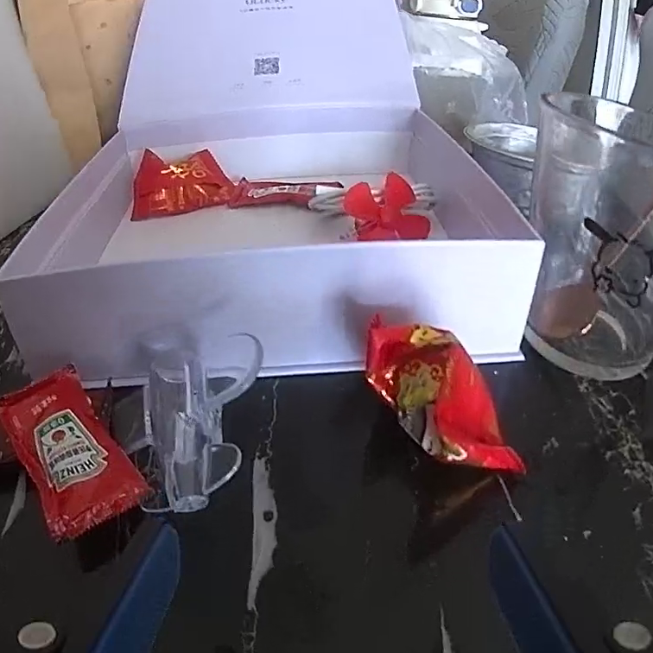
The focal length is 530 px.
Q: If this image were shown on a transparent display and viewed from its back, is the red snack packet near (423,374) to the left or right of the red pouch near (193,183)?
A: left
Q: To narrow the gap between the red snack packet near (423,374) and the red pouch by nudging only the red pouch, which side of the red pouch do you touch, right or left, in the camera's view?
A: left
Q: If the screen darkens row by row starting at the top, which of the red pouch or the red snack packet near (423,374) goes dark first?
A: the red pouch
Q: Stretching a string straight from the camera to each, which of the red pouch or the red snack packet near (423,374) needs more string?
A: the red pouch
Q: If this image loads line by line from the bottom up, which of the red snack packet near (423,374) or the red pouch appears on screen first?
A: the red snack packet
